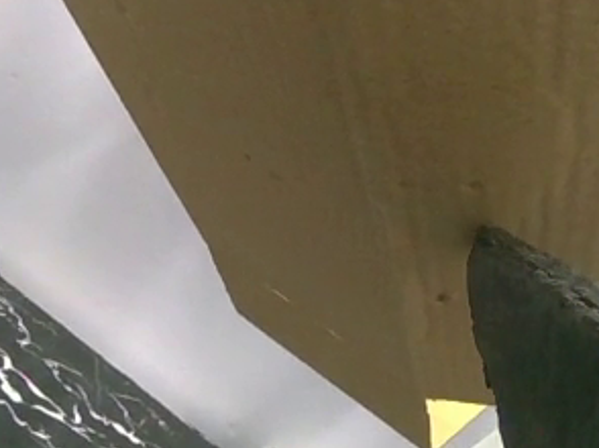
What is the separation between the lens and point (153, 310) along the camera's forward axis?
0.83m

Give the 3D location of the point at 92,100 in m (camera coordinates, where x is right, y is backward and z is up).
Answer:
(-0.205, -0.775, 0.122)

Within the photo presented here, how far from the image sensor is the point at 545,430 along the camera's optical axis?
0.381 feet

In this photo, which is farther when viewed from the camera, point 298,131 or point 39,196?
point 39,196

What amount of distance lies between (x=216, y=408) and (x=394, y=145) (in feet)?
2.48

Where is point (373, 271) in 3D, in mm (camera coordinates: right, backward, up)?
(16, -179, -10)

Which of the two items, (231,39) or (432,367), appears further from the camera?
(432,367)

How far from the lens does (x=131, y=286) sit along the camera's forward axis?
2.706 feet

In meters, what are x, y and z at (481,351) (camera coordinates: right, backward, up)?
(0.031, -0.145, -0.022)

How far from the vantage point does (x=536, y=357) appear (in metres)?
0.12

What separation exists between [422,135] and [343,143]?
0.02m

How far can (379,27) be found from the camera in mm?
112

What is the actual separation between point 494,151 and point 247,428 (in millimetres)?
780

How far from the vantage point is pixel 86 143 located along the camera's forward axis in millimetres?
785

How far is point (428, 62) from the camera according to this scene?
0.12 metres

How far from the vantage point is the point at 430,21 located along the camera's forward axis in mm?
109

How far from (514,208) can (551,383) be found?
0.122 feet

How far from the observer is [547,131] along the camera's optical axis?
12.3 cm

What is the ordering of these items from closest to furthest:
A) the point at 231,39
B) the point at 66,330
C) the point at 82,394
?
the point at 231,39
the point at 82,394
the point at 66,330

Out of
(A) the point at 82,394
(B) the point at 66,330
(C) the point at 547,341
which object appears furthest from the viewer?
(B) the point at 66,330

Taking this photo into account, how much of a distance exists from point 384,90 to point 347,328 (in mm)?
113

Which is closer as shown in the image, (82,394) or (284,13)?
(284,13)
